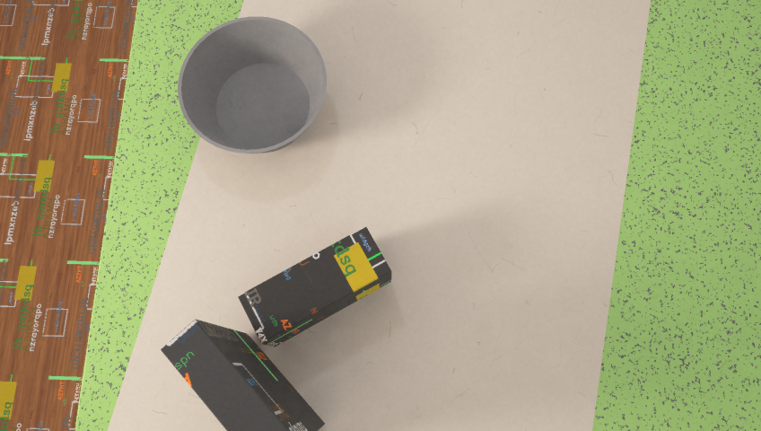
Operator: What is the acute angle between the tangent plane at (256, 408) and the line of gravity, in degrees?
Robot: 90°
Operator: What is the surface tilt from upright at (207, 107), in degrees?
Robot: 21°
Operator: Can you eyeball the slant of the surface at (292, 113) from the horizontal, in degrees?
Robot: 0°
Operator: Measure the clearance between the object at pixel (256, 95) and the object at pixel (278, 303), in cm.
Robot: 7.9 cm
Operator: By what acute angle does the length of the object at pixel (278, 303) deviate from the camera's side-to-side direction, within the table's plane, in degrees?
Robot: 29°
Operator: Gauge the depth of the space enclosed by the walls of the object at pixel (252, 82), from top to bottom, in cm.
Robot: 3.8 cm
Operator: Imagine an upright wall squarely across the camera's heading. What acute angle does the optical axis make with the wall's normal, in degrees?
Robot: 76°
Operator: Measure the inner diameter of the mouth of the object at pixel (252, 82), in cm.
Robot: 10.1 cm
